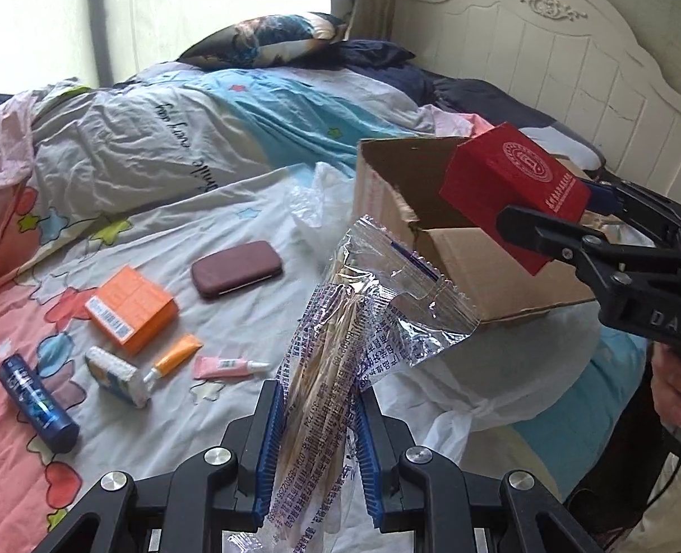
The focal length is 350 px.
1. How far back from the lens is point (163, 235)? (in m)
0.437 metres
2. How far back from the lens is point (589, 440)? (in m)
0.284 metres
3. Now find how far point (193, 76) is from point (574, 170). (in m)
0.786 metres
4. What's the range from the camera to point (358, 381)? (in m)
0.100 metres
